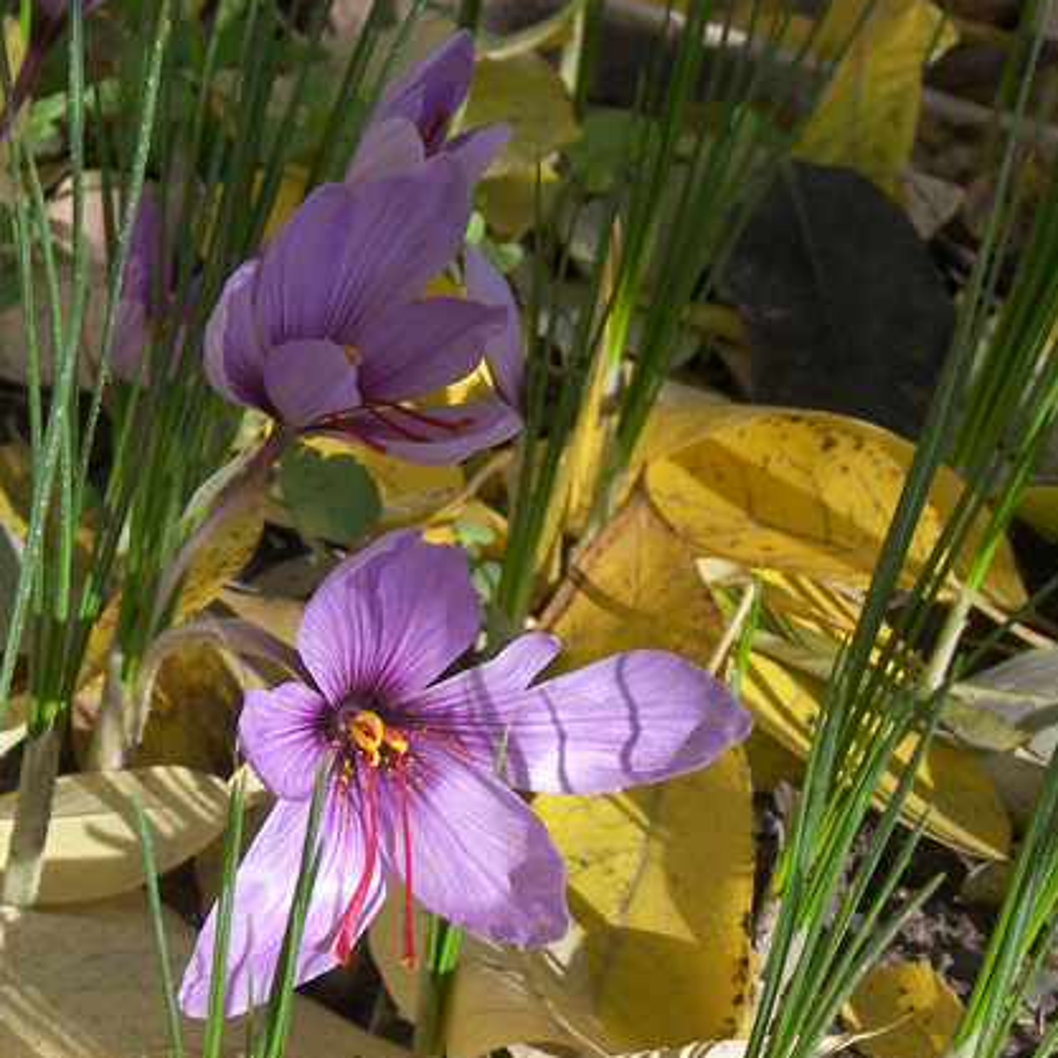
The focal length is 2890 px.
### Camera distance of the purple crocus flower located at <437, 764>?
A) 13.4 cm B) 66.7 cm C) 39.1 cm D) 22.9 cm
C)

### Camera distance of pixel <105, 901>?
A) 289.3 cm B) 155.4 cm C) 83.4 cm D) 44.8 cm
D)

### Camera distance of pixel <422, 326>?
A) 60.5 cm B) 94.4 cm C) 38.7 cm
C)

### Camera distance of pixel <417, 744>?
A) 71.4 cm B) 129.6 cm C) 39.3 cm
C)

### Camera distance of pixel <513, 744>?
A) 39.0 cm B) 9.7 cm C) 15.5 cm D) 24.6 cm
A)

